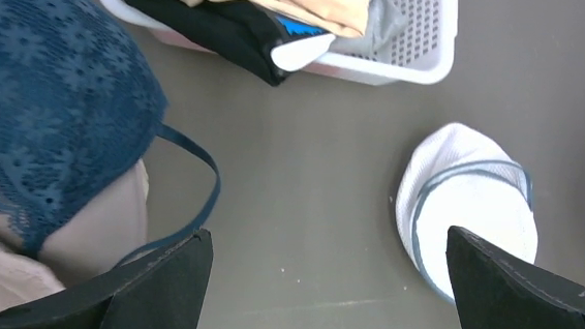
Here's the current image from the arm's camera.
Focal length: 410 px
is the laundry bag located at 460,179 on the gripper's right side
yes
For this image, determine the depth of the laundry bag located at 460,179.
0.463 metres
